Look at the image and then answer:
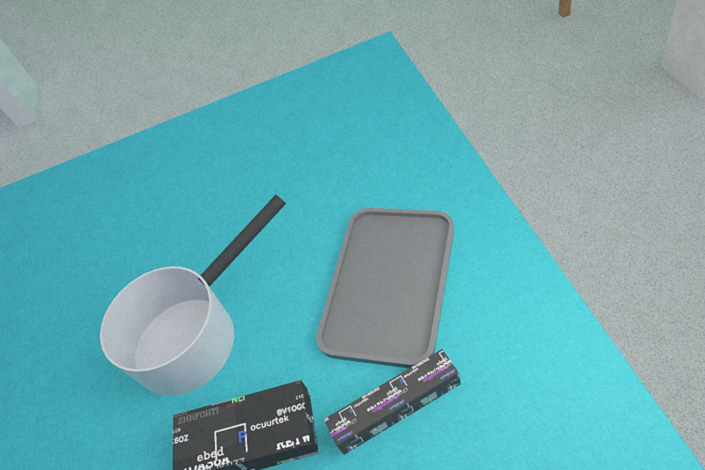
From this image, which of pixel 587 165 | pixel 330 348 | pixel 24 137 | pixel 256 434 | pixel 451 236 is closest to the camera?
pixel 256 434

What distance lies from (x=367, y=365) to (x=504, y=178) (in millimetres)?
1183

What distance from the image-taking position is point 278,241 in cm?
101.7

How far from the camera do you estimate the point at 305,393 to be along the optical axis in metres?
0.813

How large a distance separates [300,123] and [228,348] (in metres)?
0.495

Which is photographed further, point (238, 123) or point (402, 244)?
point (238, 123)

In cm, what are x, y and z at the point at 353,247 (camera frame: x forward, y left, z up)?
(97.1, -0.2, -2.0)

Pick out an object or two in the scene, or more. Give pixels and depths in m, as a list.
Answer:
- tray [388,287]: 0.911 m
- pot [175,321]: 0.959 m

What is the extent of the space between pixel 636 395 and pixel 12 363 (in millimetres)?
947

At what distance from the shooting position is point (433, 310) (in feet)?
2.857

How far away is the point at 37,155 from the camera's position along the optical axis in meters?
2.483

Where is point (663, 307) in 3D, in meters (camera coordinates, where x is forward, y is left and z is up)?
(1.514, -0.790, -0.184)

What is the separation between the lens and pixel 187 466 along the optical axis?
768 millimetres

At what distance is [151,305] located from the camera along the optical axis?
95.3 centimetres

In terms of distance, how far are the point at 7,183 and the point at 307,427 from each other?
2.173 meters

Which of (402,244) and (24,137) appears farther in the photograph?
(24,137)

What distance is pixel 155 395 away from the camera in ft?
2.922

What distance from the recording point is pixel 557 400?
759 millimetres
